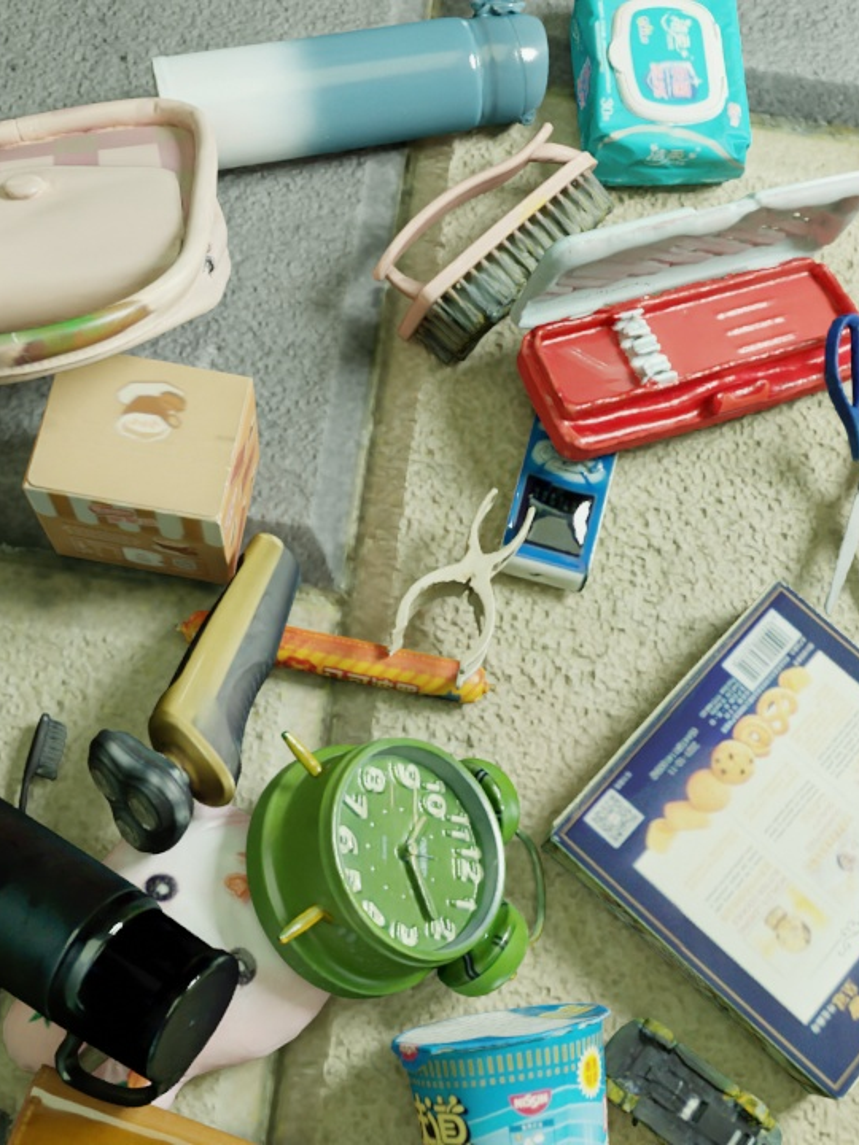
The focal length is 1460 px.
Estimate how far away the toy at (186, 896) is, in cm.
67.0
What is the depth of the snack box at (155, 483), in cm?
71.9
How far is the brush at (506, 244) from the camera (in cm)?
79.6
